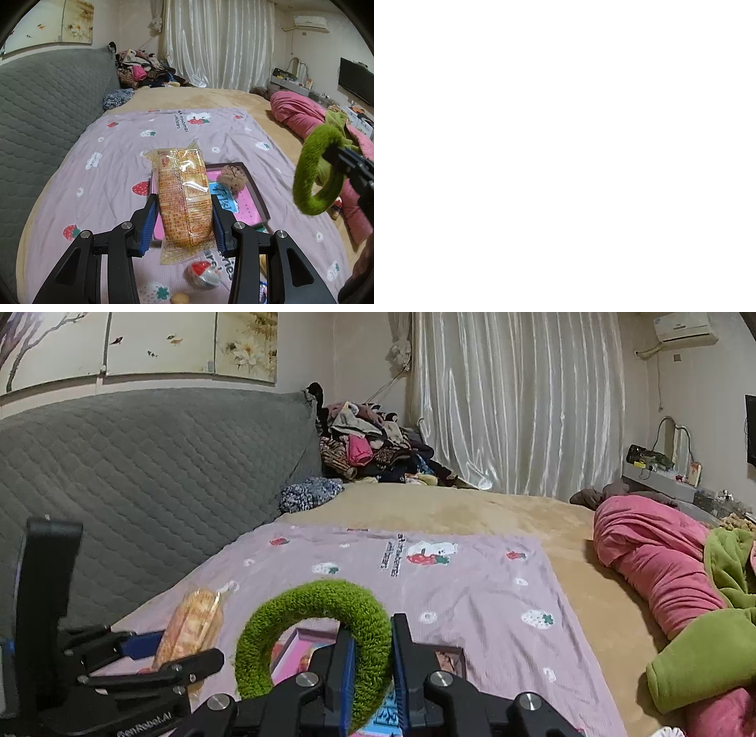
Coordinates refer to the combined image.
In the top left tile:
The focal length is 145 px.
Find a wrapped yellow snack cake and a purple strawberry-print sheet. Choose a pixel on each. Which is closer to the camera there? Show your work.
Wrapped yellow snack cake: at (183, 196), depth ≈ 10.4 cm
Purple strawberry-print sheet: at (112, 163), depth ≈ 48.6 cm
Compare the depths: 10.4 < 48.6
Closer to the camera: wrapped yellow snack cake
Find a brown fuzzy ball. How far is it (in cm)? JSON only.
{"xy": [232, 179], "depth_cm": 39.4}
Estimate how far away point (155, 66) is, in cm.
157.3
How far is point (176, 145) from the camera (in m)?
0.57
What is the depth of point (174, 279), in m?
0.23
